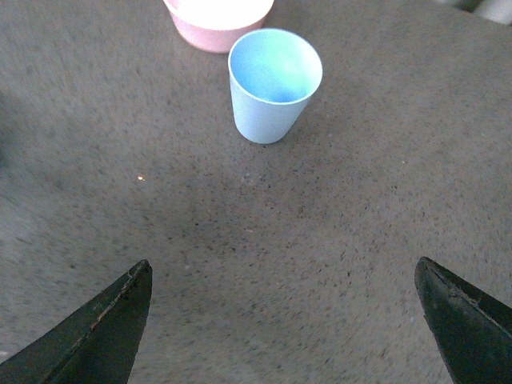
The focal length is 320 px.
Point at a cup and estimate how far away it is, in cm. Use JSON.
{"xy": [274, 66], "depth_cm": 29.4}
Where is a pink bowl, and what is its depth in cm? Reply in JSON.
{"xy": [209, 35], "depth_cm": 32.5}
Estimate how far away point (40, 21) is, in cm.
34.1
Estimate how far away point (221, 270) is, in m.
0.274
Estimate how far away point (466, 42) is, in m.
0.428
